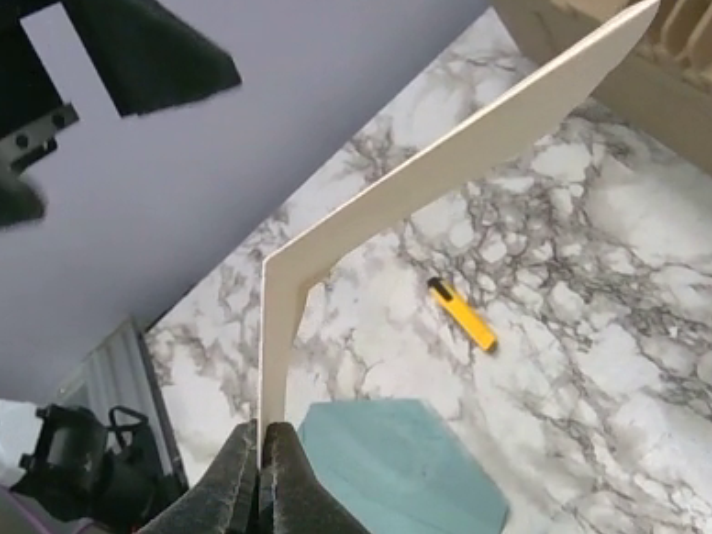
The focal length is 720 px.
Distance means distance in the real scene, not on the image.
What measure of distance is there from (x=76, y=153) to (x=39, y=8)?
0.538 m

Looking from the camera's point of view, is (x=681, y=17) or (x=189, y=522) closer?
(x=189, y=522)

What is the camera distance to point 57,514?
60.9cm

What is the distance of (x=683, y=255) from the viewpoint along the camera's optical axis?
52.5 centimetres

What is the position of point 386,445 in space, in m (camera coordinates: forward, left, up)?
(0.571, -0.024, -0.143)

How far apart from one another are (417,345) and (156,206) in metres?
0.404

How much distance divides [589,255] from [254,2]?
45.5cm

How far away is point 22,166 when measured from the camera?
0.962ft

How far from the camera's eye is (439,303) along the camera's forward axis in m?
0.627

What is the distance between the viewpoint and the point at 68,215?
2.697ft

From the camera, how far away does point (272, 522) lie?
0.087 metres

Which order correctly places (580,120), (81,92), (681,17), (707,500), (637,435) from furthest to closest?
(81,92) > (580,120) > (637,435) > (707,500) > (681,17)

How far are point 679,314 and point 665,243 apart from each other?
2.48 inches

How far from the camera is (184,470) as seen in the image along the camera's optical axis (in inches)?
27.27

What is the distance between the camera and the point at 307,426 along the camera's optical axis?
62.6cm

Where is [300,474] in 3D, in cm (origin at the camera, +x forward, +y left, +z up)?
(10.6, 0.8, -3.1)

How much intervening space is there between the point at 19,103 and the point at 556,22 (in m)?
0.400

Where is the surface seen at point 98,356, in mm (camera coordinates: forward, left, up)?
(908, 336, -116)

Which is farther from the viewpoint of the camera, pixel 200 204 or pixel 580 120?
pixel 200 204

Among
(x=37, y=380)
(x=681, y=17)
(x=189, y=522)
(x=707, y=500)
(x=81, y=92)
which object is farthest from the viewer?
(x=37, y=380)

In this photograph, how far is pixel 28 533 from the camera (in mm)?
764

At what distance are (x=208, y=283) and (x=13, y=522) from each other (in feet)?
1.198

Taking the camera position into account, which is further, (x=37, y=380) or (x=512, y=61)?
(x=37, y=380)
